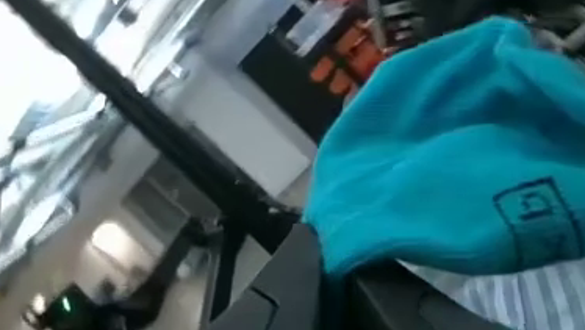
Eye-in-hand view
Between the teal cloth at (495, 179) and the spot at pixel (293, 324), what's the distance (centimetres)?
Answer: 5.3
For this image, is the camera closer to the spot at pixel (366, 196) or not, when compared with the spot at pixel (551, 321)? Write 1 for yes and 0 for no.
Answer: 1
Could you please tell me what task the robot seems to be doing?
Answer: The gripper seems to be picking up or handling a piece of fabric.
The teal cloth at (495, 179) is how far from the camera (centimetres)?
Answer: 9.6
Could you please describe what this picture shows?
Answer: A dark gripper is at a teal piece of fabric with a dark square marking, with striped fabric below it and a tilted, blurry indoor room with bright lights behind.
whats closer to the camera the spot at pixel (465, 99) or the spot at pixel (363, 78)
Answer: spot at pixel (465, 99)
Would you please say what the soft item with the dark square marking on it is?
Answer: It is a teal cloth item, possibly a garment or a towel.
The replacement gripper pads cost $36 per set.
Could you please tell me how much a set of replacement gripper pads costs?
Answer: $36 per set
